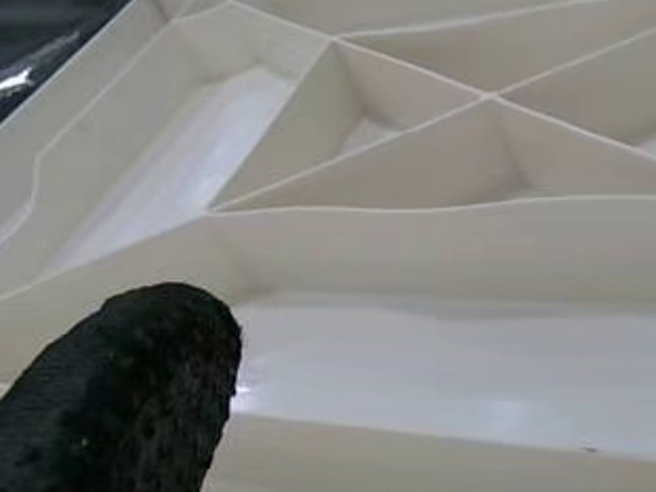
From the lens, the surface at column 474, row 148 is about 0.236 m away.
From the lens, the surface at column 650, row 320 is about 0.181 m away.
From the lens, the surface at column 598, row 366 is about 0.179 m away.
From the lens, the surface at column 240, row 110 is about 0.350 m away.
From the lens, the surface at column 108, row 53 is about 0.396 m away.
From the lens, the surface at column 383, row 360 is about 0.209 m away.
